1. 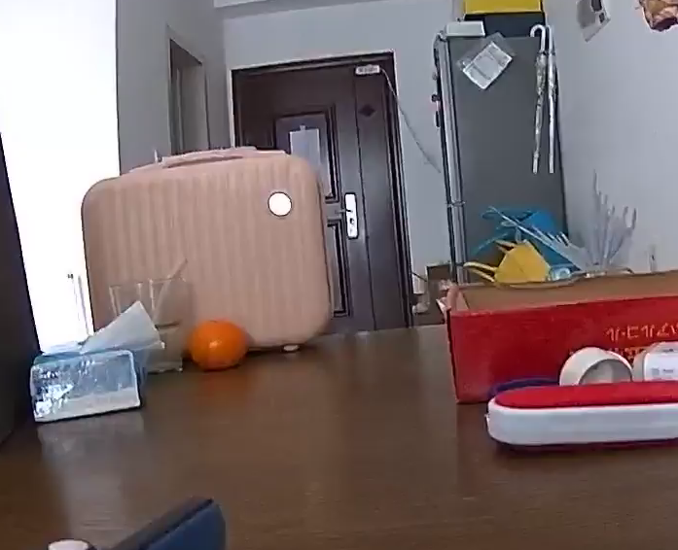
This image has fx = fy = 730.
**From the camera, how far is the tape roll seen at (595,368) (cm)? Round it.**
45

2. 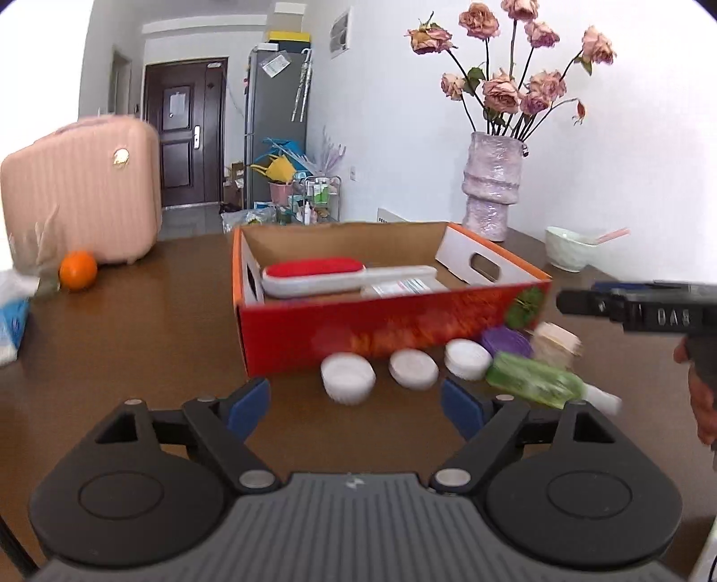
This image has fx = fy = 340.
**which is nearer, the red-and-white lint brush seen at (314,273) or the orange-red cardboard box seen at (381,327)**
orange-red cardboard box

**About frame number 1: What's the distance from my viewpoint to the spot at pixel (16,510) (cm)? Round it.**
40

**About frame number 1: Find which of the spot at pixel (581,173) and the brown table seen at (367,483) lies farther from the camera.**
spot at pixel (581,173)

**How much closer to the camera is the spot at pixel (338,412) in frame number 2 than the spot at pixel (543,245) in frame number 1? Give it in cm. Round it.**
263

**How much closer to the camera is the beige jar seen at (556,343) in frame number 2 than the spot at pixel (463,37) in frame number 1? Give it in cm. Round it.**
310

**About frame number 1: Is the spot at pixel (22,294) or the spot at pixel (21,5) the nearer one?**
spot at pixel (22,294)

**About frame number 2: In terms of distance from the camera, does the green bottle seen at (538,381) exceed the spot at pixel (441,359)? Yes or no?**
No.

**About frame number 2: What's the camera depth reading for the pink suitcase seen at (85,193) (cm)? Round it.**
37

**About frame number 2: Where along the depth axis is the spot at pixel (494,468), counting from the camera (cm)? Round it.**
7

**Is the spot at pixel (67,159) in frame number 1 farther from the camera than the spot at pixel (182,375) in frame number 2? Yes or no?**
Yes.

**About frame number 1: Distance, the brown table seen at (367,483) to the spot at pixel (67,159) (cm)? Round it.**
300

